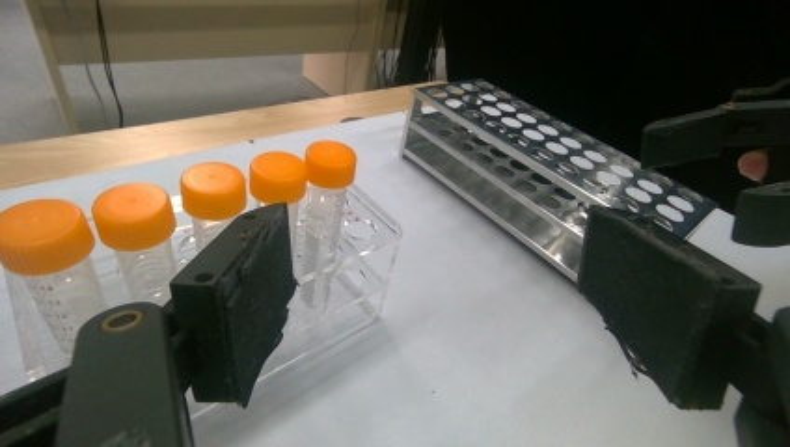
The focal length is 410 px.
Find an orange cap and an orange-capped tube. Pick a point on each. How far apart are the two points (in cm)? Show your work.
Orange cap: at (47, 241), depth ≈ 10.5 cm
Orange-capped tube: at (213, 181), depth ≈ 13.5 cm
Difference in the image plane ≈ 3.5 cm
Depth difference = 13.5 - 10.5 = 3.0 cm
Straight-line distance = √(difference in the image plane² + depth difference²) = √(3.5² + 3.0²) = 4.6 cm
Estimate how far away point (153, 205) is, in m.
0.12
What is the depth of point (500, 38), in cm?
128.9
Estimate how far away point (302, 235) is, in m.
0.19
